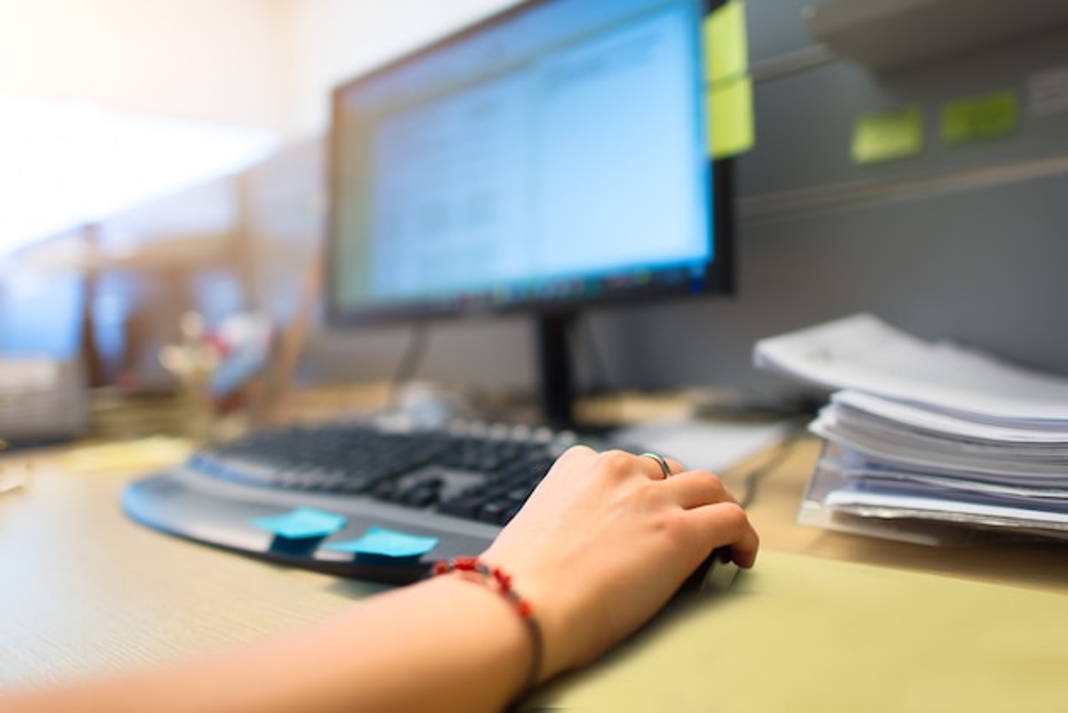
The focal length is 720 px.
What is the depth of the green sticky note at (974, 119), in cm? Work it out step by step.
Endpoints: (940, 124), (1017, 110)
Actual size: about 7.8 cm
Size in pixels = sqrt((1017 - 940)^2 + (124 - 110)^2) = 78 px
Depth = focal length * actual size / size in pixels = 720 * 7.8 / 78 = 72.0 cm
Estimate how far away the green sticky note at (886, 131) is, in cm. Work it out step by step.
Endpoints: (850, 142), (922, 129)
Actual size: about 7.7 cm
Size in pixels = sqrt((922 - 850)^2 + (142 - 129)^2) = 73 px
Depth = focal length * actual size / size in pixels = 720 * 7.7 / 73 = 75.9 cm
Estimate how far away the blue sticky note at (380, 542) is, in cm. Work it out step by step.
Endpoints: (329, 543), (427, 553)
Actual size: about 5.8 cm
Size in pixels = sqrt((427 - 329)^2 + (553 - 543)^2) = 99 px
Depth = focal length * actual size / size in pixels = 720 * 5.8 / 99 = 42.2 cm
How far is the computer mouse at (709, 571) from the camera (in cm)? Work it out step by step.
Endpoints: (728, 547), (684, 594)
Actual size: about 3.4 cm
Size in pixels = sqrt((728 - 684)^2 + (594 - 547)^2) = 64 px
Depth = focal length * actual size / size in pixels = 720 * 3.4 / 64 = 38.2 cm
